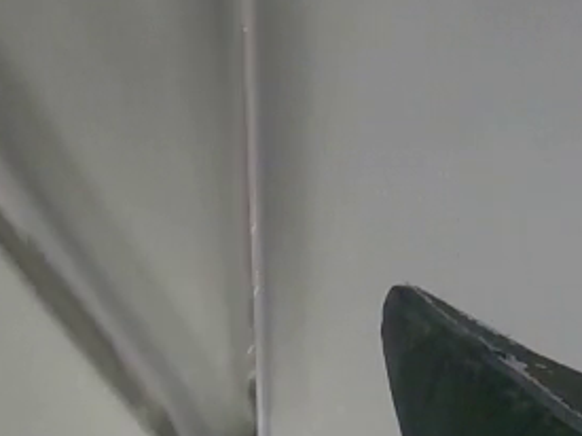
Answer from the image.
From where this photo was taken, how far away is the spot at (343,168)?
8.5 inches

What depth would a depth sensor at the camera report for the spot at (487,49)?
8.3 inches

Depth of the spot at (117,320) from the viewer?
8.8 inches

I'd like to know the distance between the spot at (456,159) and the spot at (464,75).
0.9 inches

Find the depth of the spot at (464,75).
8.4 inches

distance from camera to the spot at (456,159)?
8.7 inches

